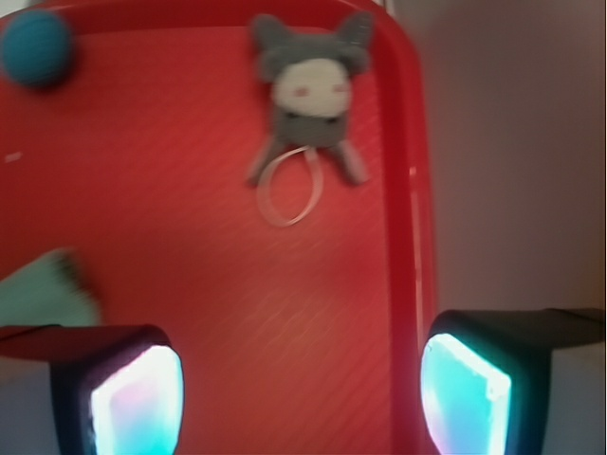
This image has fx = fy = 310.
What is the distance between the camera and the point at 260,399? Use a full sentence.
=> The camera sees the point at 260,399 at a depth of 164 mm.
What's the z-distance of the gray animal from the camera? Use a full sentence.
=> Judging by eye, the gray animal is 142 mm from the camera.
